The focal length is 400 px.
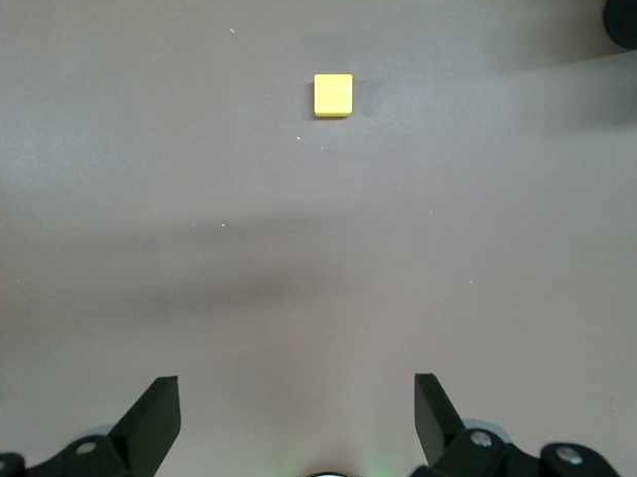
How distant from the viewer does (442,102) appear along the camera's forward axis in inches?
22.21

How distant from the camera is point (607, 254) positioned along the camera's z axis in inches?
23.68

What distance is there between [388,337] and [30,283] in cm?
57.6

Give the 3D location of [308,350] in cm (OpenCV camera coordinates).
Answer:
(-1.7, 18.1, 64.5)

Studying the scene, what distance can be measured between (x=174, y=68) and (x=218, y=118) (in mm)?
90

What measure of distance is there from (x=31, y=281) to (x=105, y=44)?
15.03 inches

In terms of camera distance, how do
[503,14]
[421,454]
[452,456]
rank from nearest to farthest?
[452,456] < [503,14] < [421,454]

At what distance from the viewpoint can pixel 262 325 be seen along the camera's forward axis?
0.638 metres

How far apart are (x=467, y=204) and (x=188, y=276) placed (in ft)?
1.442

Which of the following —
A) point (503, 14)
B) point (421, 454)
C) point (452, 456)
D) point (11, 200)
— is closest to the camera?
point (452, 456)

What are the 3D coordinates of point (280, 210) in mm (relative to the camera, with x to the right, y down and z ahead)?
(-57, -43, 601)

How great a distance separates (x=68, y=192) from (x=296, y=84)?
38.0 cm

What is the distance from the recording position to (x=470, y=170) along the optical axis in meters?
0.582

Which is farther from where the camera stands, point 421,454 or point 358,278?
point 421,454

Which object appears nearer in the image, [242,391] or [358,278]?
[358,278]

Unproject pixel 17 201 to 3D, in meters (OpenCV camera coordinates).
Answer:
(-0.459, -0.056, 0.609)

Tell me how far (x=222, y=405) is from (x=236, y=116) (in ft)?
1.533

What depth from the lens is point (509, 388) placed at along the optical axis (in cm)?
65.0

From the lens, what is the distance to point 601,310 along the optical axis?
619mm

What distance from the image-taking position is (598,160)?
574mm

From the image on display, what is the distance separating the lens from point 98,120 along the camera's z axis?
582 mm

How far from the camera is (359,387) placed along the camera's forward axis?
65.6cm
